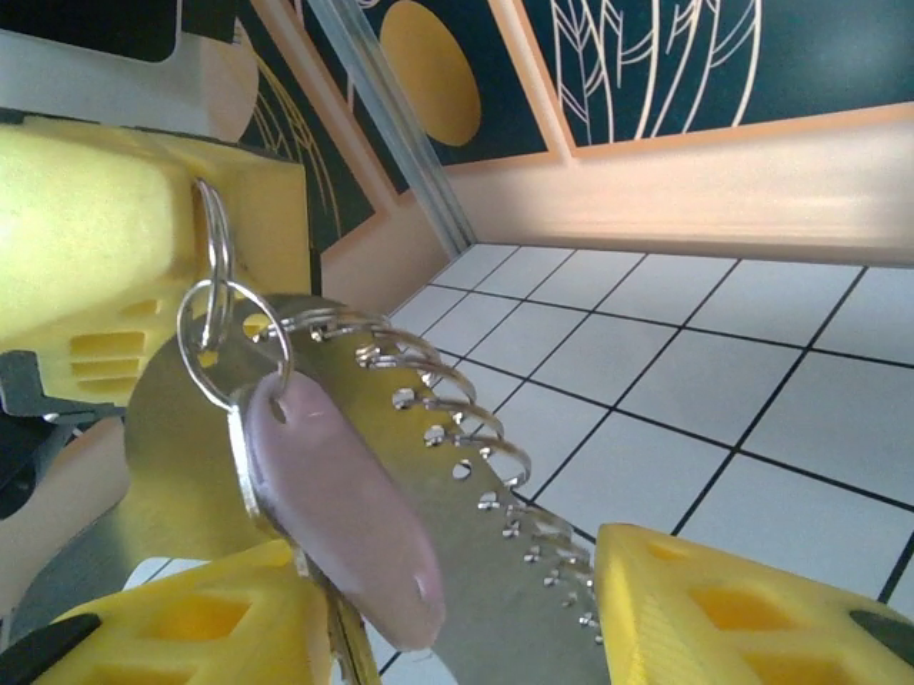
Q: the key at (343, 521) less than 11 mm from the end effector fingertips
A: Nope.
